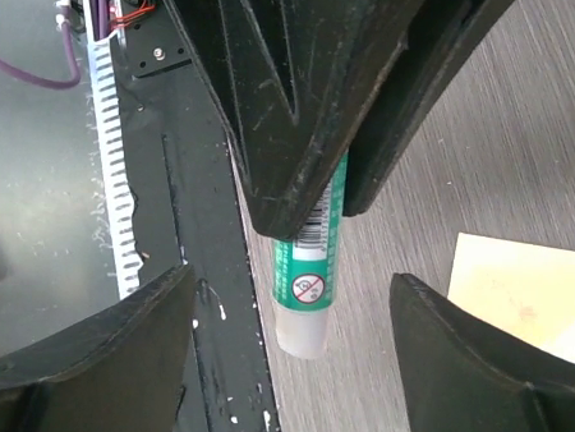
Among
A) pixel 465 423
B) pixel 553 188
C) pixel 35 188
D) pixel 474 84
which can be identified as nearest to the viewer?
pixel 465 423

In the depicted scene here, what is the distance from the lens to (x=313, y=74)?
0.102 m

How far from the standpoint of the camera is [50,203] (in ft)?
1.609

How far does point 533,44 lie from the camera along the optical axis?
37.9 cm

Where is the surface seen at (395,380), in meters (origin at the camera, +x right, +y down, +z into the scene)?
(0.082, 0.125, 0.376)

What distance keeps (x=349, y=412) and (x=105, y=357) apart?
334 mm

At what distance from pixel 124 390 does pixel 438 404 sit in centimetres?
5.8

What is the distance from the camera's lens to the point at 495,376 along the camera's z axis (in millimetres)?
72

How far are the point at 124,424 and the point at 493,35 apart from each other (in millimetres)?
398

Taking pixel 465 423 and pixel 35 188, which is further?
pixel 35 188

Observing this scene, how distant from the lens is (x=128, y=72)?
0.483m

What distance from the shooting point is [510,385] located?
0.065 meters

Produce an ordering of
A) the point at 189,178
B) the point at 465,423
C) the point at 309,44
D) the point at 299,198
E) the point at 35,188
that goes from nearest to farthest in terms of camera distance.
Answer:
the point at 465,423, the point at 309,44, the point at 299,198, the point at 189,178, the point at 35,188

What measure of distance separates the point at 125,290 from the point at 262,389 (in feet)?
0.501

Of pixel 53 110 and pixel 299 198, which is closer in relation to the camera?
pixel 299 198

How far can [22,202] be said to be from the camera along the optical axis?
1.641 feet

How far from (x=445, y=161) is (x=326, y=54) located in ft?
1.023

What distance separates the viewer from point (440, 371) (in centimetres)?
9.7

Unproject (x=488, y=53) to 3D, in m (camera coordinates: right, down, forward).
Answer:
(0.158, -0.128, 0.388)

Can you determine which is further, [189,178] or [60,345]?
[189,178]

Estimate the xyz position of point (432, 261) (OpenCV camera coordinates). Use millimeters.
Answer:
(111, 35, 380)

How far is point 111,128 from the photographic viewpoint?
0.481 m

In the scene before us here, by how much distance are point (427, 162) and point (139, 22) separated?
30.1 cm
